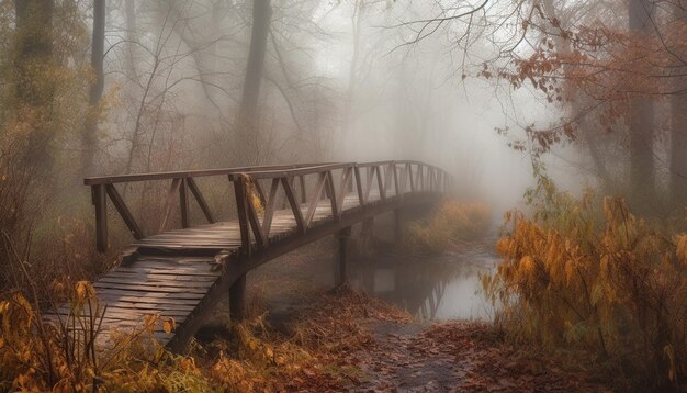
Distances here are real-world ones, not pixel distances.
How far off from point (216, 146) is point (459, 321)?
311 inches

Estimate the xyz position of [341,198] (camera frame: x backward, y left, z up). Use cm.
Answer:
(-1045, 3, -3)

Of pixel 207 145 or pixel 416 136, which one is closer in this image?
pixel 207 145

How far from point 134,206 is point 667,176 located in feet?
42.4

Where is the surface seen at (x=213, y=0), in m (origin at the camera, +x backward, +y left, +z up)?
(-20.16, 4.49, 6.77)

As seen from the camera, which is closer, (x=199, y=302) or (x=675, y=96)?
(x=199, y=302)

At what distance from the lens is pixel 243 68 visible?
2003 cm

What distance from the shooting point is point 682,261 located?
203 inches

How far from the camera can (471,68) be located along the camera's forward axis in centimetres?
3100

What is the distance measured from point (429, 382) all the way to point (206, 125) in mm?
12814

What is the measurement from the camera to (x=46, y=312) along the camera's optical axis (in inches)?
219

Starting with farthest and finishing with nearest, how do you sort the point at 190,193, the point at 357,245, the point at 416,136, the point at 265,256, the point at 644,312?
the point at 416,136, the point at 357,245, the point at 190,193, the point at 265,256, the point at 644,312

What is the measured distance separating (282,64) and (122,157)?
6.62 m

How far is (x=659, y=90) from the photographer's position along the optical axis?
1048 centimetres

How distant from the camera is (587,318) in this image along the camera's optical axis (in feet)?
19.4

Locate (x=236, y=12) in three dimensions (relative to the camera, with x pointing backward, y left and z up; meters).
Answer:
(-18.98, 3.48, 5.98)

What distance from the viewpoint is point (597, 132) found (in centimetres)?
1575

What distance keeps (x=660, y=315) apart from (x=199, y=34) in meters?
17.7

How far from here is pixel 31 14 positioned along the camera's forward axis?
11.4 meters

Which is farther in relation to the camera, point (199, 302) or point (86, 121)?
point (86, 121)

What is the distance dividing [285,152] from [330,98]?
16.7 feet

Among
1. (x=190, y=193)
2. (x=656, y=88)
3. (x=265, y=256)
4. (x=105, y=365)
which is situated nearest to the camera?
(x=105, y=365)

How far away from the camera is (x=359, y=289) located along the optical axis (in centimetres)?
1198
